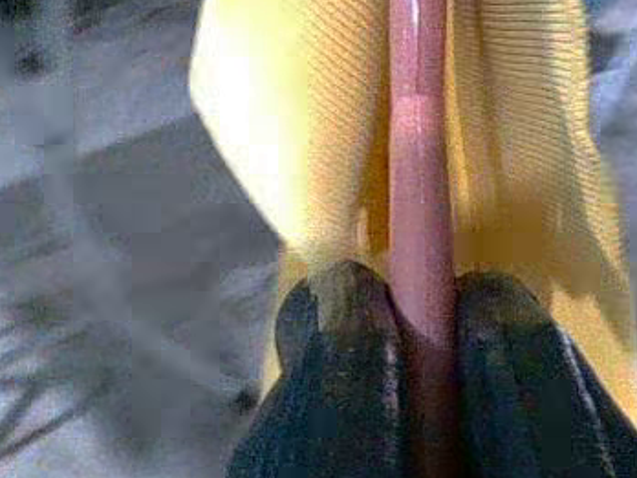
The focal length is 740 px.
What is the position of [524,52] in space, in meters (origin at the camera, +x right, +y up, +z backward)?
(0.029, 0.026, -0.102)

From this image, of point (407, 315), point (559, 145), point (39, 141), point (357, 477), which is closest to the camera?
point (357, 477)

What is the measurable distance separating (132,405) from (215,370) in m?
0.125

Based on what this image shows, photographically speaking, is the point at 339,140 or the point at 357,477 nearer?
the point at 357,477

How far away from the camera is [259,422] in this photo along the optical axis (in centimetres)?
6.8

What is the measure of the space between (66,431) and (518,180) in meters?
1.012

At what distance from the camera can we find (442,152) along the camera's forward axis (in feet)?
0.291

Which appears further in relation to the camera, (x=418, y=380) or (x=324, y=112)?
(x=324, y=112)

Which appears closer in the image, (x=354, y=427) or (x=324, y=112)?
(x=354, y=427)

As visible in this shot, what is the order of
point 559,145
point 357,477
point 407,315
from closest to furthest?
point 357,477 → point 407,315 → point 559,145

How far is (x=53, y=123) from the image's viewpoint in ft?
3.163

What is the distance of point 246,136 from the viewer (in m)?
0.105

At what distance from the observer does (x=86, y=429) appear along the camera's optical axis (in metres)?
1.009

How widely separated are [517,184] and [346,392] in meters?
0.055

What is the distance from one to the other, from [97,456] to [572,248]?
0.972m

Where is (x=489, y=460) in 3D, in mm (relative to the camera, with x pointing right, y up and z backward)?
(15, -20, -63)

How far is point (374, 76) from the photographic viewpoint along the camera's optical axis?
0.102 metres

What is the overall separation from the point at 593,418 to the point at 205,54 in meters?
0.074

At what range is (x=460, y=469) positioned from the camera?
0.071 metres

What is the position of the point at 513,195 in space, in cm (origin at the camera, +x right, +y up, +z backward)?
(2.9, 0.7, -10.9)

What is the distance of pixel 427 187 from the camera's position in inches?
3.40

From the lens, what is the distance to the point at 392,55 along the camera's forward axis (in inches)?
3.74

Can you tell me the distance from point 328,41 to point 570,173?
1.50 inches
